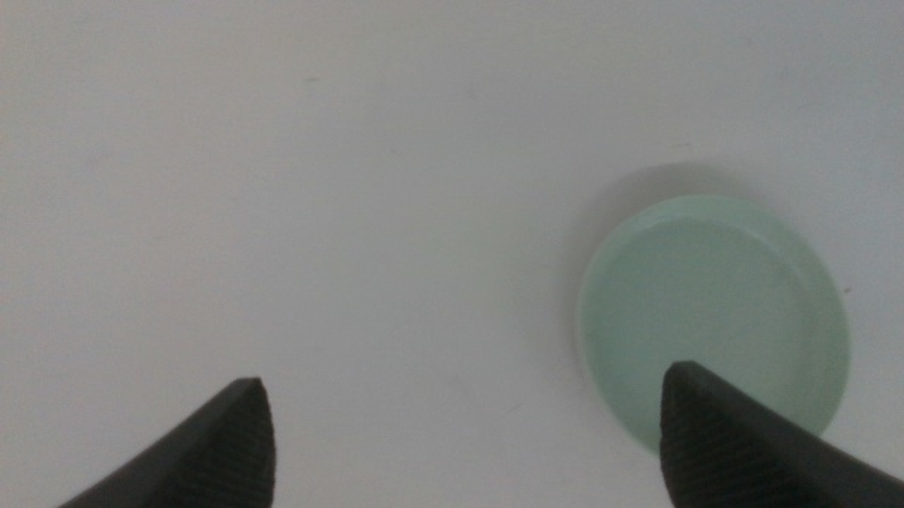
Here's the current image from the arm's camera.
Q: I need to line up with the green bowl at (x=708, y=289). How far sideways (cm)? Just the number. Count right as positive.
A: 17.7
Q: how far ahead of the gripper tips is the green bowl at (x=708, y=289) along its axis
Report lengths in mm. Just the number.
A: 314
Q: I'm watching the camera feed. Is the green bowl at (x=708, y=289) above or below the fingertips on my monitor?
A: above
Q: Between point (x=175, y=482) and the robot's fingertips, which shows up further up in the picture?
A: the robot's fingertips
